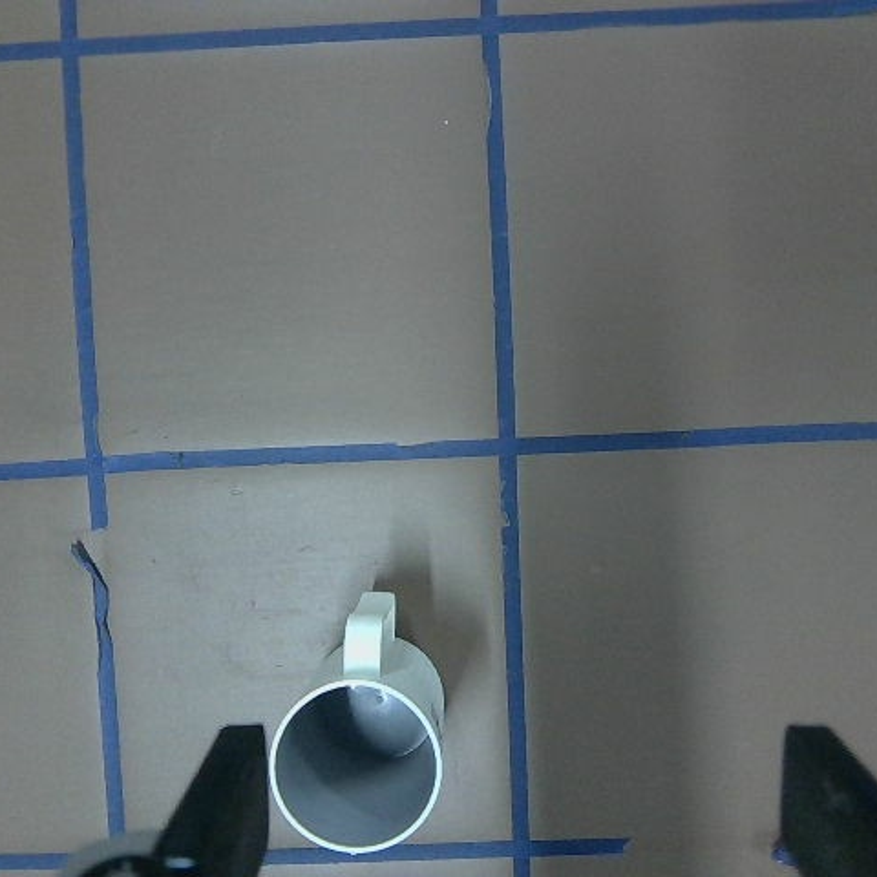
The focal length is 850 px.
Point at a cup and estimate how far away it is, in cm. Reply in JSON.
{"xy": [357, 757], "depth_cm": 48.3}
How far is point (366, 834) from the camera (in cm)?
41.3
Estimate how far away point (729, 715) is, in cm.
49.4
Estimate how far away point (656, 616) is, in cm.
49.2
